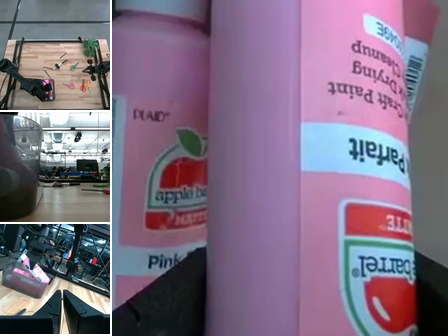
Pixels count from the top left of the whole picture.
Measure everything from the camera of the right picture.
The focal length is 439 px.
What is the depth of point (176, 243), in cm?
12.8
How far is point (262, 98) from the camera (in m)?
0.085
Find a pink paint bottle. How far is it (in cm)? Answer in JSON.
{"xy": [305, 183], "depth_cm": 7.9}
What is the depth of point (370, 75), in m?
0.087
